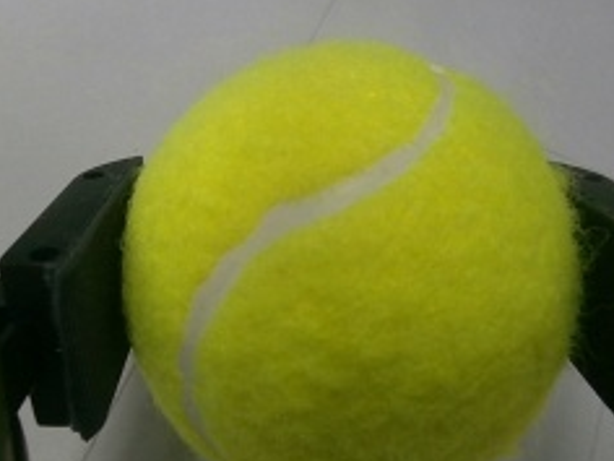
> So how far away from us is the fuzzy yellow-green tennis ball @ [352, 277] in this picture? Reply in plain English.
I'd estimate 52 mm.
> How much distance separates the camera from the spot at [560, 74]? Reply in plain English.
It's about 151 mm away.
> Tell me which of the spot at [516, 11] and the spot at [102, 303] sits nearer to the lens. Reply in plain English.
The spot at [102, 303], I think.
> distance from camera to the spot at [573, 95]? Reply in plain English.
Around 149 mm.
